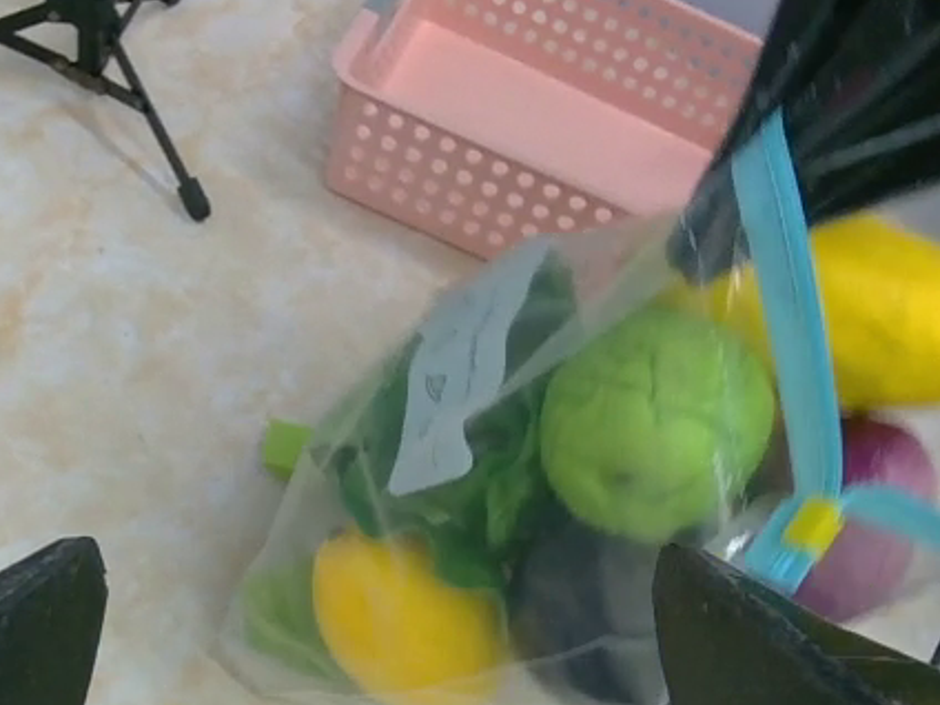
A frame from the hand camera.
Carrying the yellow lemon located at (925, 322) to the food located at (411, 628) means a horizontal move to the left in the frame.
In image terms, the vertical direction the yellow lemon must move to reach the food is down.
